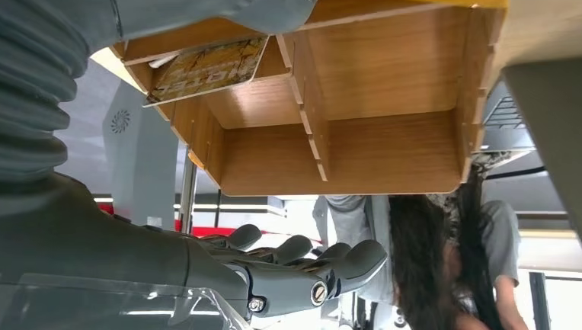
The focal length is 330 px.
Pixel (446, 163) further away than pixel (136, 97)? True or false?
false
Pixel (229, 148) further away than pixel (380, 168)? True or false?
true
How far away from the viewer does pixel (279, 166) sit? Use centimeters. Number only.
27
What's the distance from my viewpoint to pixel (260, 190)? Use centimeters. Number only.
27
